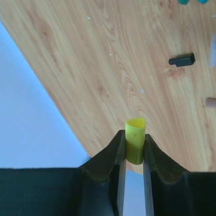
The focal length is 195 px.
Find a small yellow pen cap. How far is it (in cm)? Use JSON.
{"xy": [135, 140], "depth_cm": 12.6}
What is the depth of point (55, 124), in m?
0.629
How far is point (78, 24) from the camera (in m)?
0.326
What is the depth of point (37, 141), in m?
0.586
